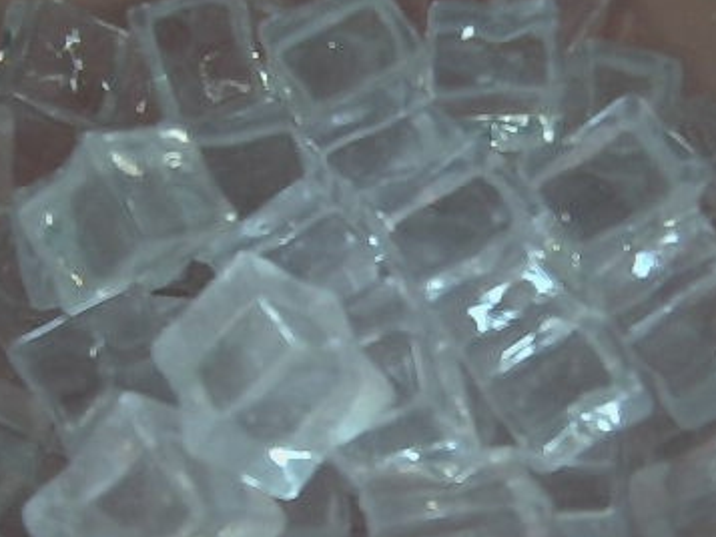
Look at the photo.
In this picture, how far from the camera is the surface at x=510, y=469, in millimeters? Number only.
143
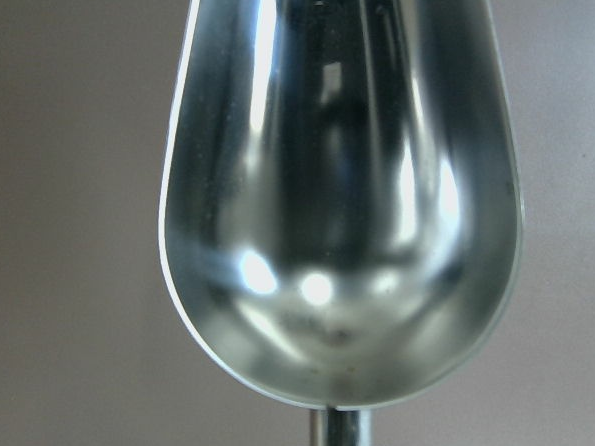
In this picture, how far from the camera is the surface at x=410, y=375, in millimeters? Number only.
126
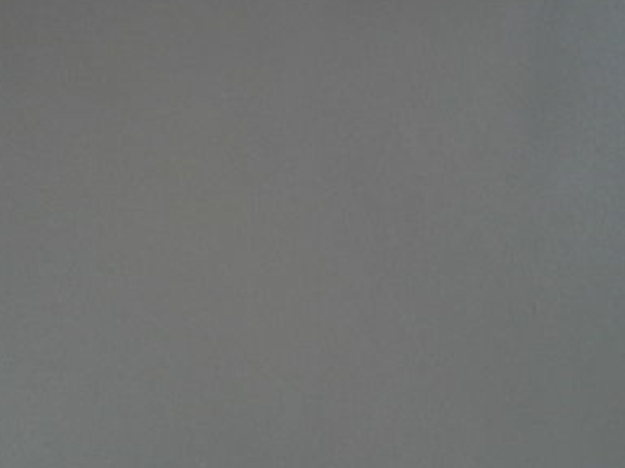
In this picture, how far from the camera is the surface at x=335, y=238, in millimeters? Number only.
317
